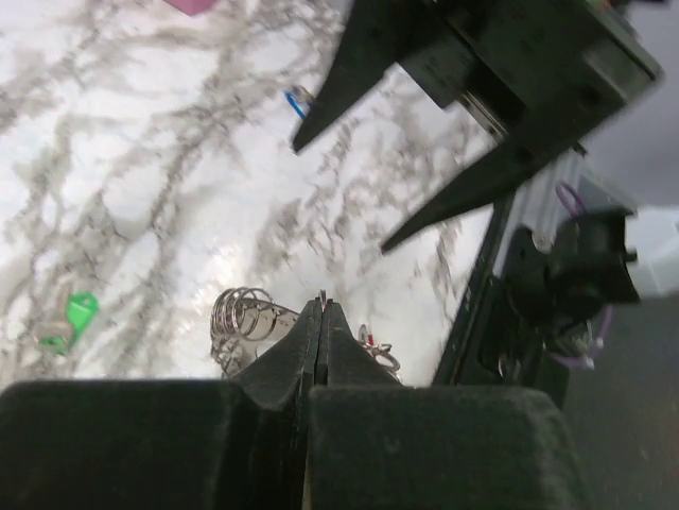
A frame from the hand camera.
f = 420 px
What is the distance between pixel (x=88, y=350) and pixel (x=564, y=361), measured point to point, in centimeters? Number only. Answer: 48.1
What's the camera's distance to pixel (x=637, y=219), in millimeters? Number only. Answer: 352
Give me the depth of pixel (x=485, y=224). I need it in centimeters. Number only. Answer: 51.4
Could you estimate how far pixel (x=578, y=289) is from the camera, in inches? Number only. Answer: 14.6
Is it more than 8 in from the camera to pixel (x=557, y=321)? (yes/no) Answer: Yes
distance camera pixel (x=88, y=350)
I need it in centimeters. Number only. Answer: 31.6
